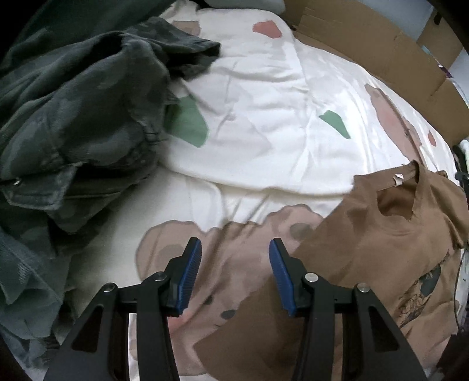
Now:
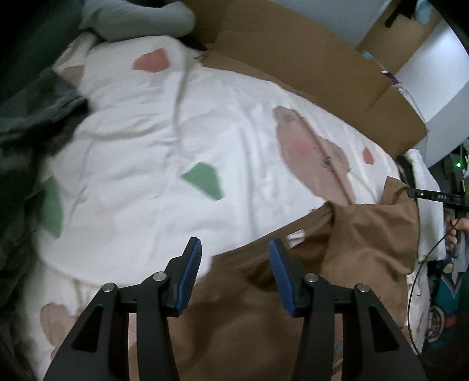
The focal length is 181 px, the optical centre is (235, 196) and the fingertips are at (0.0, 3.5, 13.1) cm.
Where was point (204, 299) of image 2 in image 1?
[357, 206]
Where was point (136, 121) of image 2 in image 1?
[271, 69]
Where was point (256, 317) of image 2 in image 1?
[379, 234]
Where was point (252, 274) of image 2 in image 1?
[379, 196]
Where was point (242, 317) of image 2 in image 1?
[375, 233]
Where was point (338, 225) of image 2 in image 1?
[421, 181]
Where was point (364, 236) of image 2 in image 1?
[436, 197]
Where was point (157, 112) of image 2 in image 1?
[288, 67]
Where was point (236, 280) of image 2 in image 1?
[373, 197]
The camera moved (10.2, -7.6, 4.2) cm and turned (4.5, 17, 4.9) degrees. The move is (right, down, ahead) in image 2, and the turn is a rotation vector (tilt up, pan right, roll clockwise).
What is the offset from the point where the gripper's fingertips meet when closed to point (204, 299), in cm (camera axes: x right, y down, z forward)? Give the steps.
Same point in image 1: (357, 206)
Lens distortion: too large to triangulate
Estimated depth ≈ 14.2 cm
Right of the camera ≈ -2.8 cm
Down from the camera ≈ 9.3 cm
Offset = (right, down, depth) − fingertips = (-2.8, 9.3, 14.2) − (0.0, 3.5, 13.1) = (-2.8, 5.8, 1.1) cm
Between the fingers? no
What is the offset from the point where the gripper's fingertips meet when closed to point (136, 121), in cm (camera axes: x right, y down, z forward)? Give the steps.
Same point in image 1: (271, 69)
Lens distortion: too large to triangulate
Estimated depth ≈ 20.1 cm
Right of the camera ≈ -13.3 cm
Down from the camera ≈ -10.1 cm
Offset = (right, down, depth) − fingertips = (-13.3, -10.1, 20.1) − (0.0, 3.5, 13.1) = (-13.3, -13.6, 7.0) cm
Between the fingers? no
